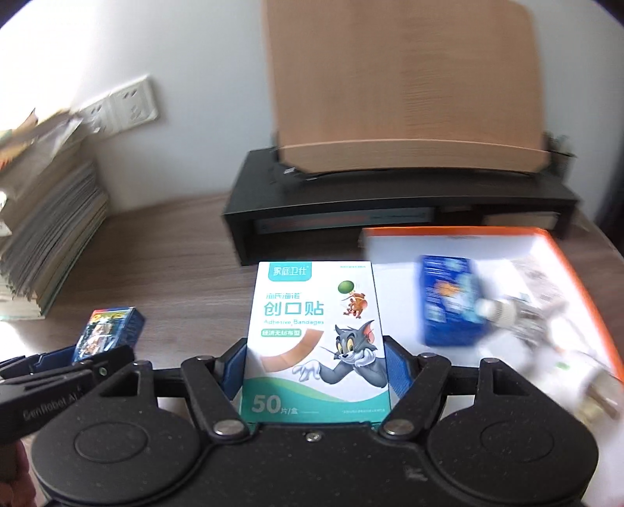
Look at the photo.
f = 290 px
Which is closer: pixel [436, 101], pixel [382, 220]? -> pixel [436, 101]
Distance of pixel [71, 268] from camera < 0.18 m? -> Nope
Tell me the distance between the camera and pixel [466, 76]. [metres] Number only. -> 0.269
So how far away from us is pixel [119, 120] in this picture, in metres? Number only. -> 0.381
So how far away from us is pixel [102, 332] in this picture, in metres? Number only. -> 0.175
